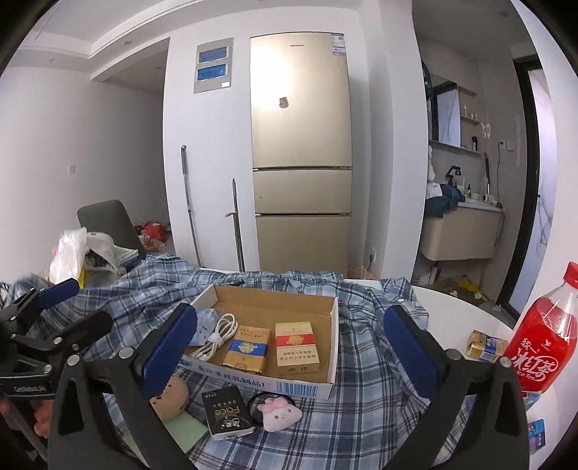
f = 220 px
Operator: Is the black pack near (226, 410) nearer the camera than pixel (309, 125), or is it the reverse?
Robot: The black pack near (226, 410)
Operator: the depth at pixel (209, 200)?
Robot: 5.6 feet
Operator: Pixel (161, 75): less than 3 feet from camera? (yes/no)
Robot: No
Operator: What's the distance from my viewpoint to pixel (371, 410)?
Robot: 0.6 feet
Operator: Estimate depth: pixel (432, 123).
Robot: 5.3 feet
